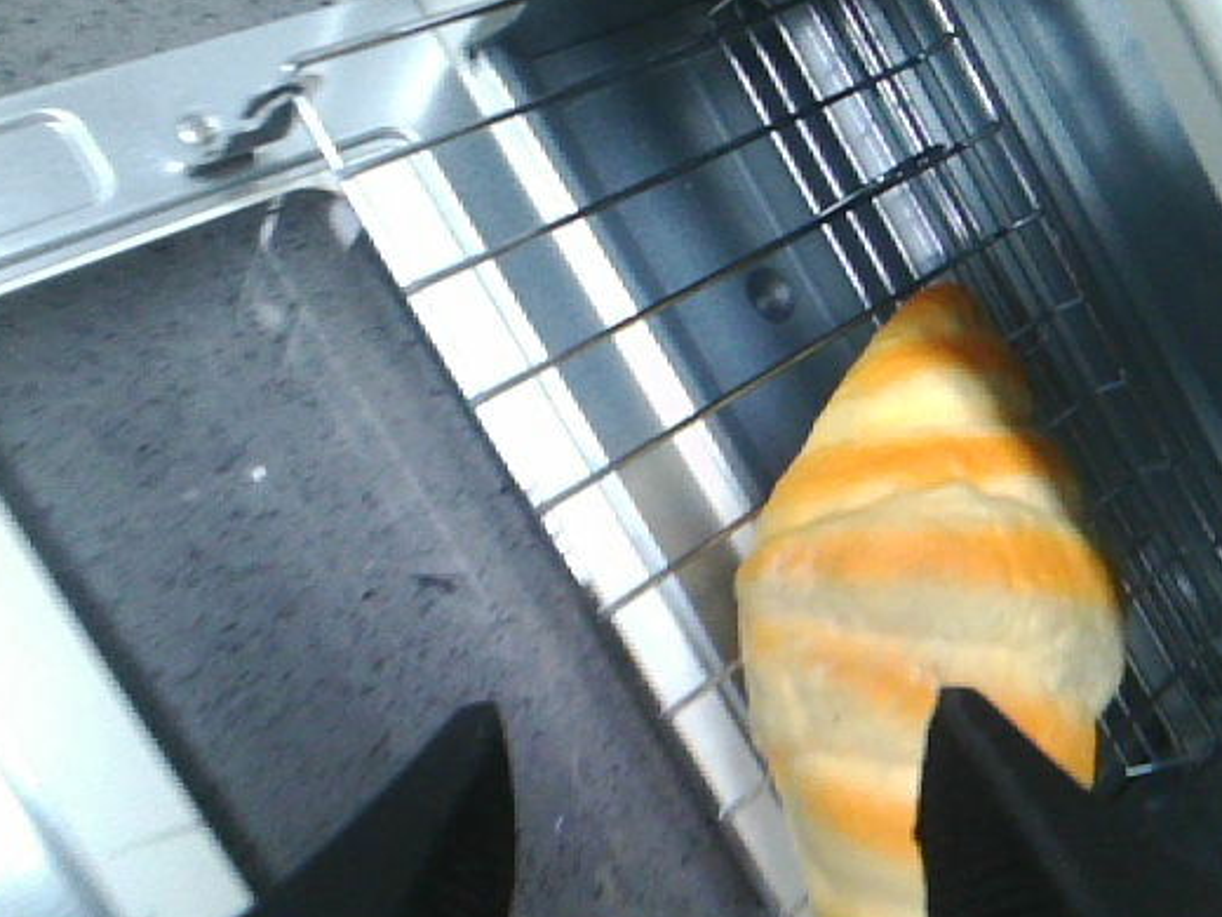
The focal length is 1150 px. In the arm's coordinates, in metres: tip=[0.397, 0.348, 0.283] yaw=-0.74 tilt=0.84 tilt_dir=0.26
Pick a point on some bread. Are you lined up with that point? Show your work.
Bread: at (920, 563)
Spot straight below the gripper: (342, 829)
Gap right in the image ~ 0.068 m
Gap up in the image ~ 0.039 m
Image right, in the arm's axes = (cos(yaw), sin(yaw)) = (cos(-0.74), sin(-0.74)) = (0.738, -0.674)
Image up, in the arm's axes = (-sin(yaw), cos(yaw)) = (0.674, 0.738)
Move = gap right * image right + gap up * image up = 0.068 * (0.738, -0.674) + 0.039 * (0.674, 0.738) = (0.076, -0.017) m
Goal = tip + move = (0.397, 0.348) + (0.076, -0.017) = (0.473, 0.331) m
Distance to move = sqrt(0.076**2 + (-0.017)**2) = 0.078 m
Lined up (within 0.02 m)? 0.078 >= 0.02, so no
